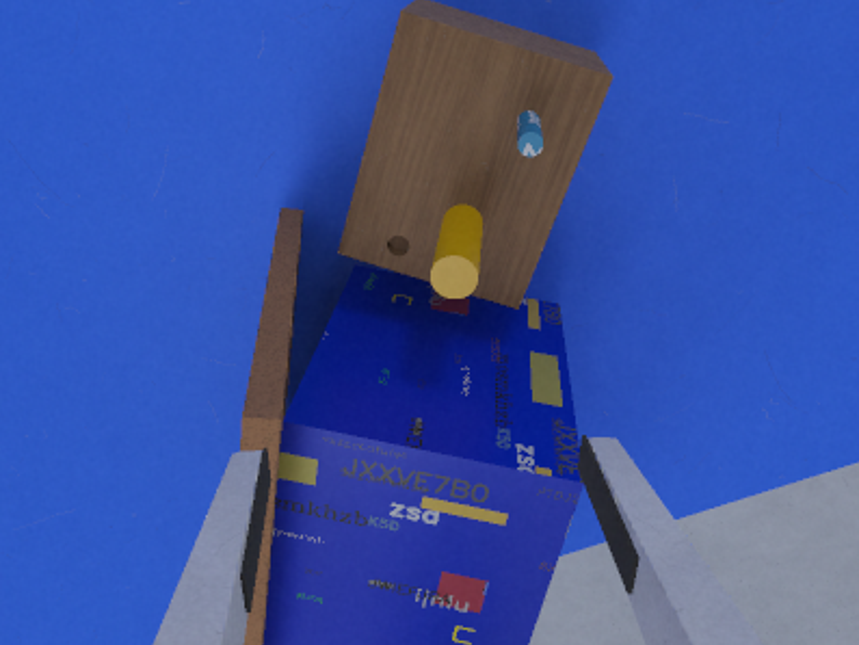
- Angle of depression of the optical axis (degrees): 61°
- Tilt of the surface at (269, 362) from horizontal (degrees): 90°
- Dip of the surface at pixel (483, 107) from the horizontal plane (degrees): 0°
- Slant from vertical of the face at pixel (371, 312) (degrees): 0°
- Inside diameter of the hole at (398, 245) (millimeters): 8 mm
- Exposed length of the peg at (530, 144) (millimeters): 29 mm
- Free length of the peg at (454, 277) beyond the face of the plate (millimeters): 47 mm
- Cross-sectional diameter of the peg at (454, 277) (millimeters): 15 mm
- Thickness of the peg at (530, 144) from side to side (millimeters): 8 mm
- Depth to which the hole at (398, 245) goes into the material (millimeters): 6 mm
